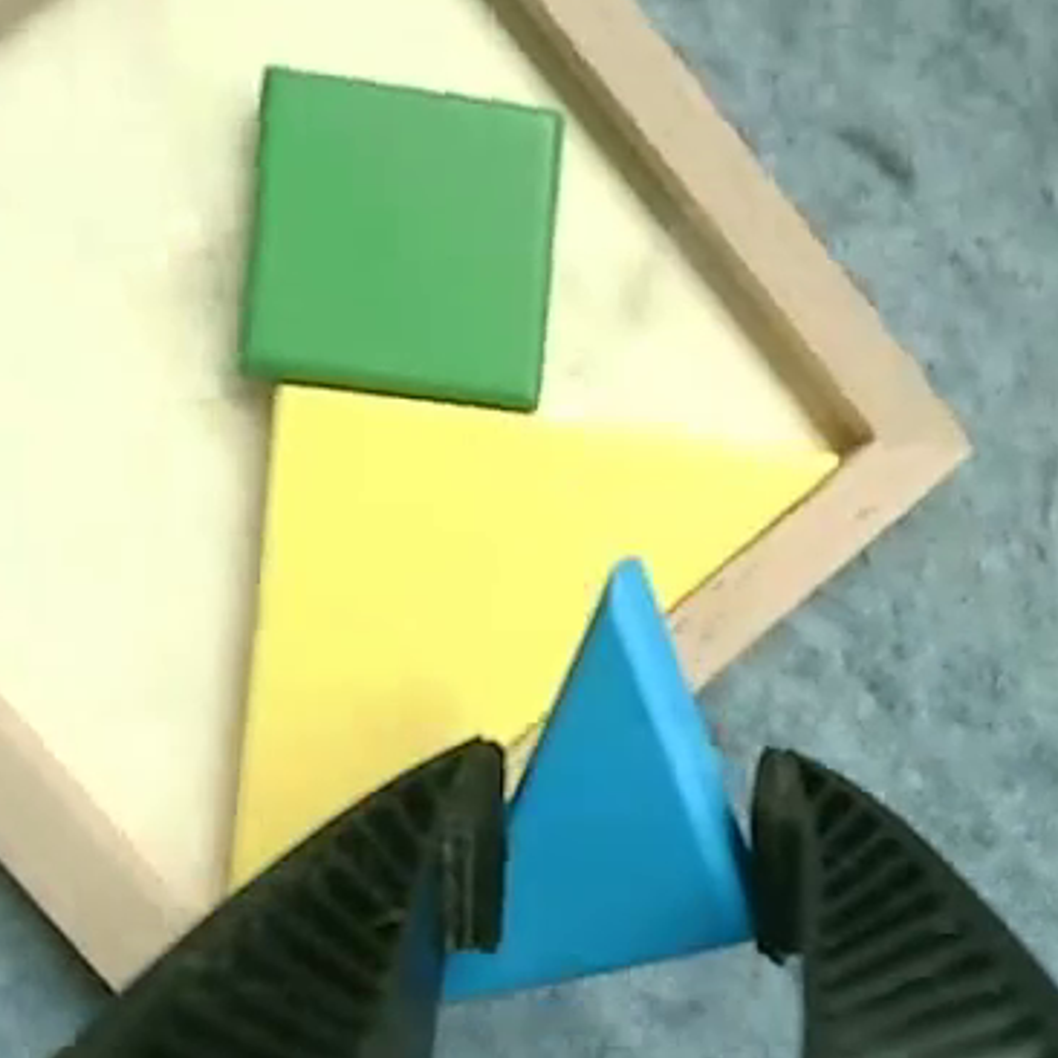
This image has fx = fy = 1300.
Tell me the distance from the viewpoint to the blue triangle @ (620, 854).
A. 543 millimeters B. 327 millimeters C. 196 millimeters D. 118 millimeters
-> D
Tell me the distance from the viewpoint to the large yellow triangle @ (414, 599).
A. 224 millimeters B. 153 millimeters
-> B
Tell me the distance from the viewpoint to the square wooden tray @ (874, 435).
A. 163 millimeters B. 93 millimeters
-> A
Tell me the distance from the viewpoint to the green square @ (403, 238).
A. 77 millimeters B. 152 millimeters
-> B
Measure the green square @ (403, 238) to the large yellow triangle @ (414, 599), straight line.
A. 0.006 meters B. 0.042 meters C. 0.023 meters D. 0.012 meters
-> B
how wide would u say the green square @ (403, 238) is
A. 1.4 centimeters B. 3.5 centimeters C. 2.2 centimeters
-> B
